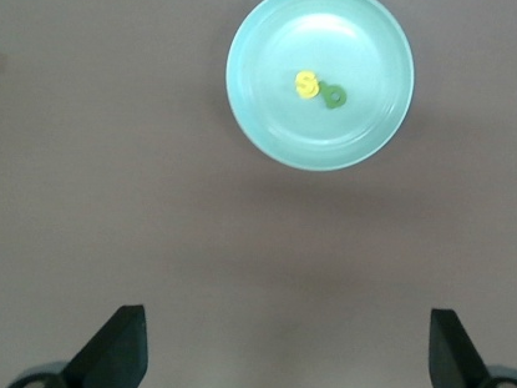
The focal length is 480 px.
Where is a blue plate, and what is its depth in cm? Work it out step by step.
Position in the image: (319, 38)
Opposite edges: (227, 76), (412, 76)
Size in the image = 412 - 227 = 185 px
Real size ≈ 19.7 cm
Depth = focal length × real size / size in the image = 480 × 19.7 / 185 = 51.1 cm
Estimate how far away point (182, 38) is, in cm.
52.5
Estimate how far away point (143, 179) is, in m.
0.567
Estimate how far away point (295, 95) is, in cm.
53.7
